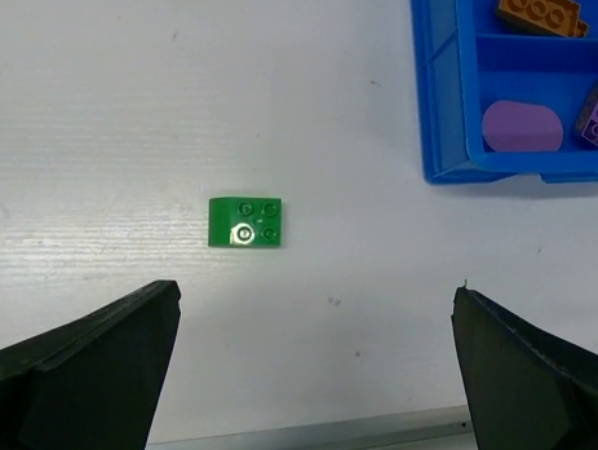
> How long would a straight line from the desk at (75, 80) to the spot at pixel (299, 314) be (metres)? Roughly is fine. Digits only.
0.21
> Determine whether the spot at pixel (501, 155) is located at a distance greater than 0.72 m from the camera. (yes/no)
No.
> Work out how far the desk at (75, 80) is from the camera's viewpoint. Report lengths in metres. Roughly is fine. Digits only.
0.34
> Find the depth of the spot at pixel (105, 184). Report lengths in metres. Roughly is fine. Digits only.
0.34
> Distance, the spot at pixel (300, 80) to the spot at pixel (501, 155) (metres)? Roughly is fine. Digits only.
0.15
